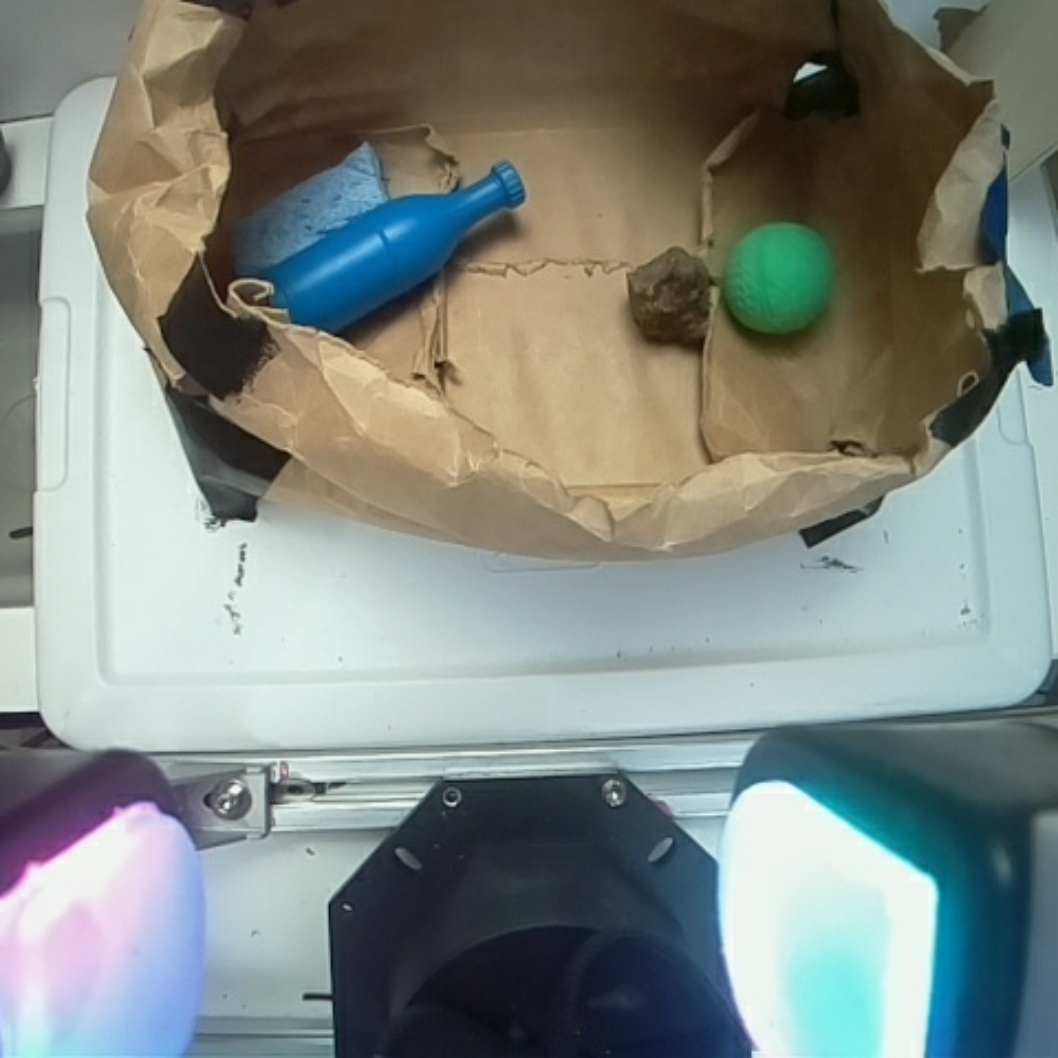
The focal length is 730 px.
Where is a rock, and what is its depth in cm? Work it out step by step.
Position in the image: (668, 292)
Endpoints: (664, 341), (670, 250)
Apparent size = √((670 - 664)² + (341 - 250)²) = 91 px
True size ≈ 3.5 cm
Depth = focal length · true size / apparent size = 730 · 3.5 / 91 = 28.1 cm
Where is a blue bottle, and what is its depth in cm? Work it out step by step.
Position in the image: (404, 241)
Endpoints: (377, 207), (420, 282)
Apparent size = √((420 - 377)² + (282 - 207)²) = 86 px
True size ≈ 3.2 cm
Depth = focal length · true size / apparent size = 730 · 3.2 / 86 = 27.2 cm
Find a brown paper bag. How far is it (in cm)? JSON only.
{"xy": [629, 98], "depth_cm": 29.8}
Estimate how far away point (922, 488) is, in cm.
28.8
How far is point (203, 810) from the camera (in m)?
0.277
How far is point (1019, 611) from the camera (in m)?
0.281
